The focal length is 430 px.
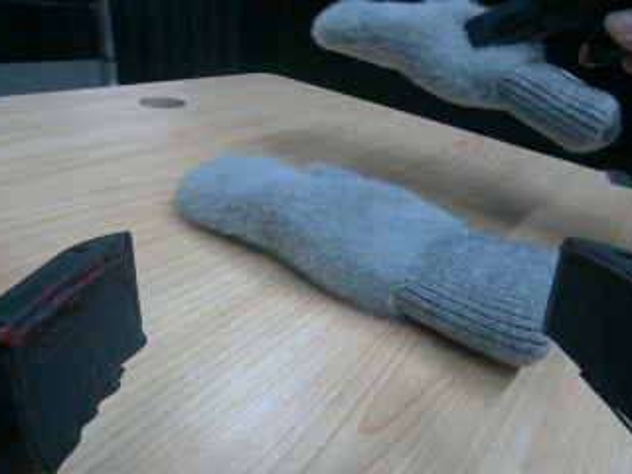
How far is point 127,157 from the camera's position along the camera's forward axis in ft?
1.083

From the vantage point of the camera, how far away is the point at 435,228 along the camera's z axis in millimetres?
225

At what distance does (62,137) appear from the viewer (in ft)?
1.150

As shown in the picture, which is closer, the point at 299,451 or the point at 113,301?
the point at 113,301

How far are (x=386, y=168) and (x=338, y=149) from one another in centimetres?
5.5

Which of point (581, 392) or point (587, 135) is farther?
point (587, 135)

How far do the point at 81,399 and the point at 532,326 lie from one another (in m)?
0.155

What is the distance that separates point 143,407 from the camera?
146mm

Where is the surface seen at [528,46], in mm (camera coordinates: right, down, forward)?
(131, -117, 267)

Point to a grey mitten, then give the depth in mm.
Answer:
[358, 245], 210 mm

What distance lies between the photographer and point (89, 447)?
0.131 m

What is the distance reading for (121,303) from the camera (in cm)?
8.0

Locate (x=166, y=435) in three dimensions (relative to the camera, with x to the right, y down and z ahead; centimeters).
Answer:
(-4.9, 6.5, 13.8)

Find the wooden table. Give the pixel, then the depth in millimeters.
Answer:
(279, 386), 162 millimeters

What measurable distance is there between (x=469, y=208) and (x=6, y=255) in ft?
0.971

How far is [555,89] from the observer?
0.829ft

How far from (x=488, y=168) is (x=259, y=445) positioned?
354 millimetres

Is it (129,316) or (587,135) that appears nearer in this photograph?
(129,316)

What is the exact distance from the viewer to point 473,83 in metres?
0.269
